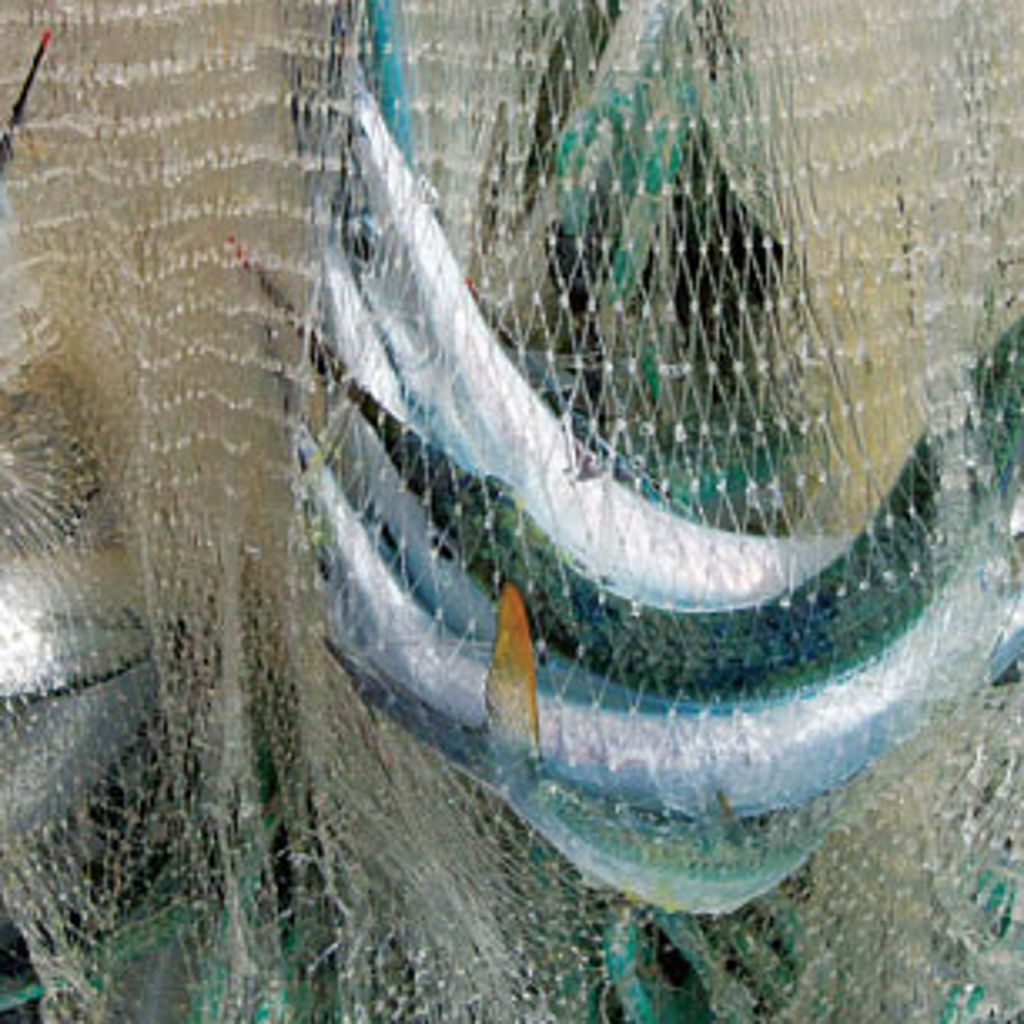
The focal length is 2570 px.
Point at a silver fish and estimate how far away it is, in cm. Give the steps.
Location: (647, 724)
Edge pixels: (339, 650), (975, 684)
Size in pixels = √((975 - 339)² + (684 - 650)²) = 637 px
True size ≈ 17.9 cm
Distance = focal length × true size / size in pixels = 2570 × 17.9 / 637 = 72.2 cm
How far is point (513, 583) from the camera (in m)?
0.72
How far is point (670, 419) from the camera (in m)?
0.76
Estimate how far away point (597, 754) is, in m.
0.72
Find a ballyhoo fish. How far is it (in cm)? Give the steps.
Location: (597, 503)
Edge pixels: (369, 409), (1005, 496)
Size in pixels = √((1005 - 369)² + (496 - 409)²) = 642 px
True size ≈ 18.1 cm
Distance = focal length × true size / size in pixels = 2570 × 18.1 / 642 = 72.5 cm
